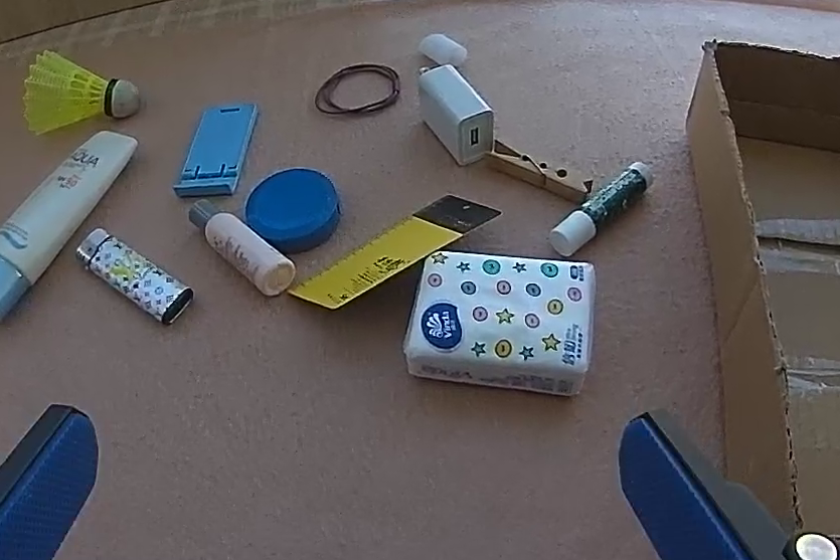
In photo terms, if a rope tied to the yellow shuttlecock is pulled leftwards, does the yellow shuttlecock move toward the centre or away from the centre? away from the centre
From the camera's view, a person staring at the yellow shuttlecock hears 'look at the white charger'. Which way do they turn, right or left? right
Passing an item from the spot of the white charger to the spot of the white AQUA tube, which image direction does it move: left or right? left
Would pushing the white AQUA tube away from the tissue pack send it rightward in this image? no
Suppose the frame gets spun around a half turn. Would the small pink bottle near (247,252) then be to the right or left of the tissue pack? right
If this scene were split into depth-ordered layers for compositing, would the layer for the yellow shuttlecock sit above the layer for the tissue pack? no
